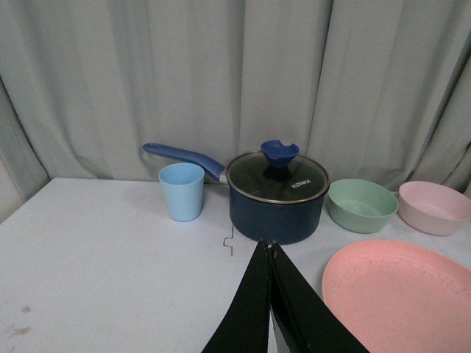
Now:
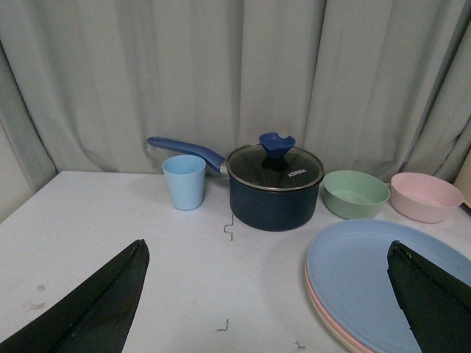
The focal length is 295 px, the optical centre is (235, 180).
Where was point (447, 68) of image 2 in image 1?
[460, 73]
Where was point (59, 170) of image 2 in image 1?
[51, 177]
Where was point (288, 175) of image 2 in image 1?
[292, 186]
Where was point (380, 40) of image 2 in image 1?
[390, 43]
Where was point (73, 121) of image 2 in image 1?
[65, 127]
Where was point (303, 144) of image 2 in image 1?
[307, 151]
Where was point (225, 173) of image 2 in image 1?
[225, 182]
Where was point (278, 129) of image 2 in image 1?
[281, 135]
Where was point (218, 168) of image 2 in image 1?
[217, 177]
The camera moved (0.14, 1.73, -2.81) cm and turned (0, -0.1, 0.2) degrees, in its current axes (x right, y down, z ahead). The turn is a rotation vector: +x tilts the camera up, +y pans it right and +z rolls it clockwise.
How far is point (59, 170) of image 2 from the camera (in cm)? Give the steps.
Same point in image 1: (51, 177)
Lens distortion: small
Without the rotation = (51, 177) rotated by (0, 0.1, -0.2) degrees = (52, 178)
Shift in y = 178 - 170 = 8 px, too small to triangulate
Estimated depth ≈ 66.4 cm
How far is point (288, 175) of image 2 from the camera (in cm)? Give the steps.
Same point in image 1: (292, 186)
Lens distortion: small
Without the rotation = (292, 186) rotated by (0, 0.1, -0.2) degrees = (293, 186)
Shift in y = 186 - 175 = 11 px
Pixels from centre = 186 - 180 = 6 px
Depth = (focal length × move down - pixels from centre × move ahead) / shift = (295 × 1.73 - 6 × (-2.81)) / 11 = (510.35 - (-16.86)) / 11 = 527.21 / 11 = 47.9 cm
